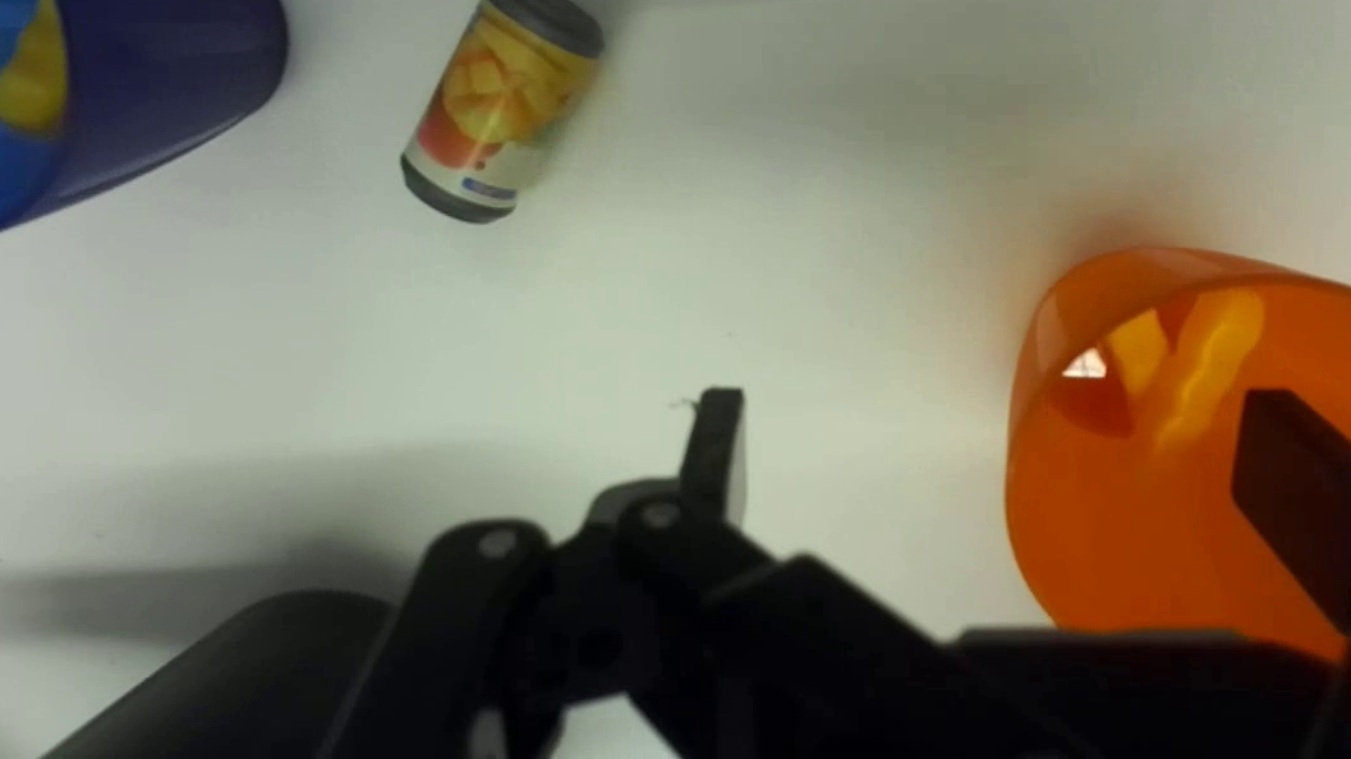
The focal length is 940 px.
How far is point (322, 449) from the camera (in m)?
0.263
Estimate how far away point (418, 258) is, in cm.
24.4
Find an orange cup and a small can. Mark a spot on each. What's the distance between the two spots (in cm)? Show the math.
Orange cup: pixel (1106, 550), depth ~ 21.4 cm
Small can: pixel (515, 83), depth ~ 20.2 cm
Gap in the image plane ~ 16.7 cm
Depth gap = 21.4 - 20.2 = 1.2 cm
Straight-line distance = sqrt(gap in the image plane**2 + depth gap**2) = sqrt(16.7**2 + 1.2**2) = 16.7 cm
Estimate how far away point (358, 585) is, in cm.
27.5
